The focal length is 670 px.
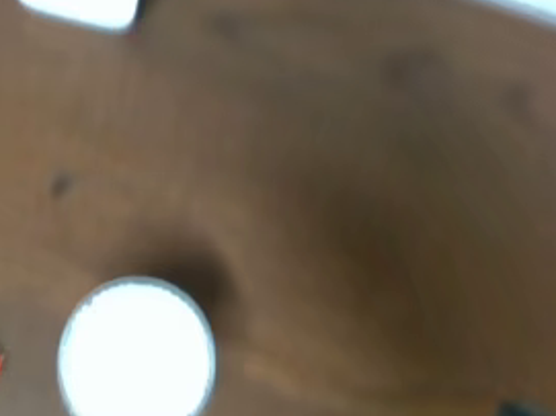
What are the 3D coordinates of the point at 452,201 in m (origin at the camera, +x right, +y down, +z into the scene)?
(0.120, -0.004, 0.508)

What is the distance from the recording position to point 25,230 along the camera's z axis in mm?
414

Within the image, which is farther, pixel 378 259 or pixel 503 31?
pixel 503 31

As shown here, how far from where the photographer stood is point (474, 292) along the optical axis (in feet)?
1.608

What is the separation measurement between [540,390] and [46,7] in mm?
429

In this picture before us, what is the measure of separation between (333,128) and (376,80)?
2.15 inches

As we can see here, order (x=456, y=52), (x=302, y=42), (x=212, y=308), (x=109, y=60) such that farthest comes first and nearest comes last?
(x=456, y=52) > (x=302, y=42) > (x=109, y=60) > (x=212, y=308)

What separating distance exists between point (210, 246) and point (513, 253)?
216 millimetres

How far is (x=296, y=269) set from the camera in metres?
0.459

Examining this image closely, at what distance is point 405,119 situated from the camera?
52.0cm

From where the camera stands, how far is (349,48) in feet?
1.731

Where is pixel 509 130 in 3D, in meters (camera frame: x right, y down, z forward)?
(0.168, -0.058, 0.542)

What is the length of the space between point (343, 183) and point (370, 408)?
0.504ft

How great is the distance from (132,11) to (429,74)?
0.231m

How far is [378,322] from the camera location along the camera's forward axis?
463 millimetres

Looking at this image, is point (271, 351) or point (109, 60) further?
point (109, 60)

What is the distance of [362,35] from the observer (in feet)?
1.752

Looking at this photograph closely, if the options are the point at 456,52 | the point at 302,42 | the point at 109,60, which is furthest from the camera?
the point at 456,52

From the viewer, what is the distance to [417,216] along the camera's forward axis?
49.7 cm

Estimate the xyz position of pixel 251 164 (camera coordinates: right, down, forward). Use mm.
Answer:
(-20, -30, 474)

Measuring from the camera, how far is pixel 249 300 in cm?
44.3

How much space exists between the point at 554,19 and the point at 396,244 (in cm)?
24.2

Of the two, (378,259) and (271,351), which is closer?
(271,351)
